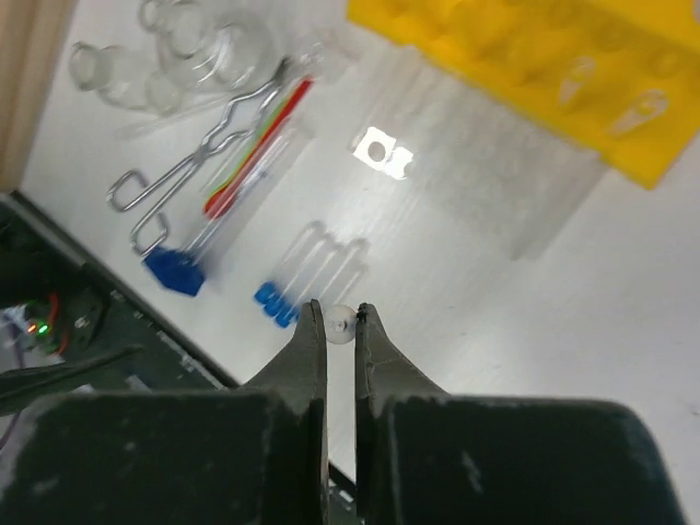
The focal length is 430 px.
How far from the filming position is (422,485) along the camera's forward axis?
0.100ft

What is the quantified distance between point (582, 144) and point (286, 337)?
0.260 meters

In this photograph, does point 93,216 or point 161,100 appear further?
point 93,216

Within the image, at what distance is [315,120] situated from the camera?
330mm

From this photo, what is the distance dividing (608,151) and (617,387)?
0.494ft

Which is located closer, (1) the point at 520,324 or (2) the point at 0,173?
(1) the point at 520,324

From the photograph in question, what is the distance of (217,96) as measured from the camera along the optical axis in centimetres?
35.9

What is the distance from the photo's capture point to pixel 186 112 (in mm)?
373

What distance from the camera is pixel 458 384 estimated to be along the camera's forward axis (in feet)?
1.029

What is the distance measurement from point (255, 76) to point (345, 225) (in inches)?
5.62

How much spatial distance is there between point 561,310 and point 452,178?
11.4 cm

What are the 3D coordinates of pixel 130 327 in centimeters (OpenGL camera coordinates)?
(-21.9, -6.4, -42.5)

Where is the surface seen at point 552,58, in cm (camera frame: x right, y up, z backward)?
(12.2, 12.3, -25.4)

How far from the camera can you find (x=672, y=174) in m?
0.250

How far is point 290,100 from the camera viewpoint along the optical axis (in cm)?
33.3

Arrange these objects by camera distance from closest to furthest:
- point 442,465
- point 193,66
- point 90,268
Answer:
point 442,465 → point 193,66 → point 90,268

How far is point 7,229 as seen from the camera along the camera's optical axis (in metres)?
0.458
